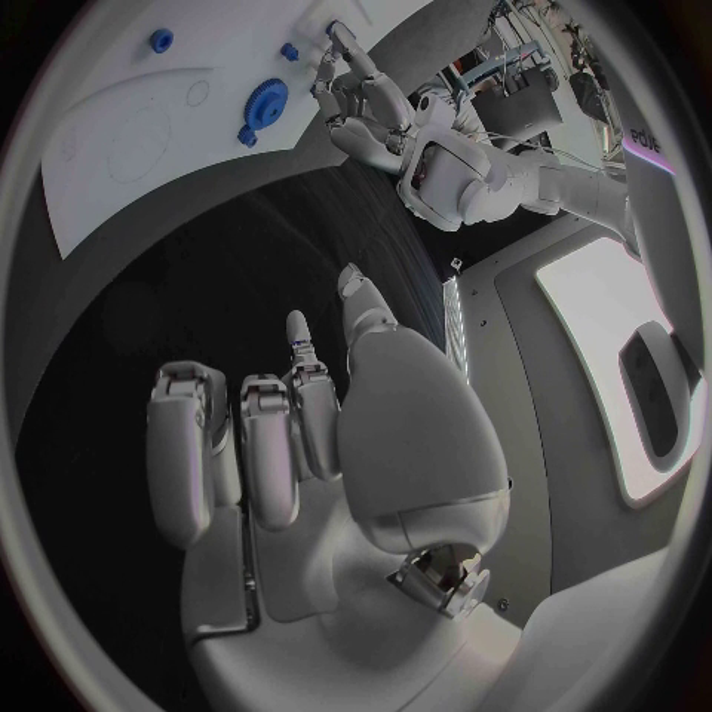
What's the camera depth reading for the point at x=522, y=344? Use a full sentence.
The picture puts the point at x=522, y=344 at a depth of 1.38 m.

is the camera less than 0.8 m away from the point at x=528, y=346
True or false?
false

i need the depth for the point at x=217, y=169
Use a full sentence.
Seen from the camera, the point at x=217, y=169 lies at a depth of 0.20 m.

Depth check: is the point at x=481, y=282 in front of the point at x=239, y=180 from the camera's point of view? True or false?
false

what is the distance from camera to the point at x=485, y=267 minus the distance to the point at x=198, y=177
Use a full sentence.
Relative to the point at x=198, y=177, the point at x=485, y=267 is further back by 2.04 m.

